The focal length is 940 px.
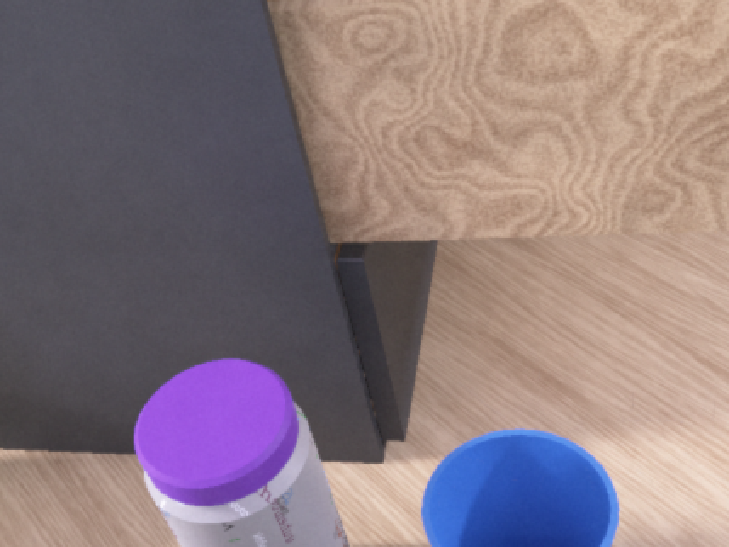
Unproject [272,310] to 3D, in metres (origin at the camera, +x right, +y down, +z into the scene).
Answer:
(-0.041, 0.016, 0.418)

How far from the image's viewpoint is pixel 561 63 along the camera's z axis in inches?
12.88

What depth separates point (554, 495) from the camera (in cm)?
40.2

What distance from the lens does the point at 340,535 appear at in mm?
383

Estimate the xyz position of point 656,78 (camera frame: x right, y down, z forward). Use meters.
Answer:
(0.097, -0.064, 0.326)

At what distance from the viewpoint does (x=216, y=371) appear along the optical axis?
1.151 feet

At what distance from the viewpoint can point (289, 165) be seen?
1.182 feet

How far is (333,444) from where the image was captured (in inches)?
18.94

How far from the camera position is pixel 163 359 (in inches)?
17.91

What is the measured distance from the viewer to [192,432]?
33.1 centimetres

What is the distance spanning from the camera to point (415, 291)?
51.8cm
